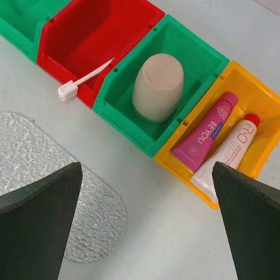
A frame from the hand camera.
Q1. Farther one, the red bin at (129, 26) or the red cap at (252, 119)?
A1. red bin

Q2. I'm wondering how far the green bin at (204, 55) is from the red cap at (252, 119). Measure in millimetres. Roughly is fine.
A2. 127

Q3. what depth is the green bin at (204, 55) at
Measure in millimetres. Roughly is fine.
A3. 346

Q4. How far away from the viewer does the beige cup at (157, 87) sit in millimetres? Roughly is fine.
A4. 284

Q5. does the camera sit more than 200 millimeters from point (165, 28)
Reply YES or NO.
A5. YES.

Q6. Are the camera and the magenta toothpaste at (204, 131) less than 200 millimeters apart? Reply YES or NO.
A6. NO.

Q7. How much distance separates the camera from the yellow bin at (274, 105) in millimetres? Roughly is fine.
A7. 323

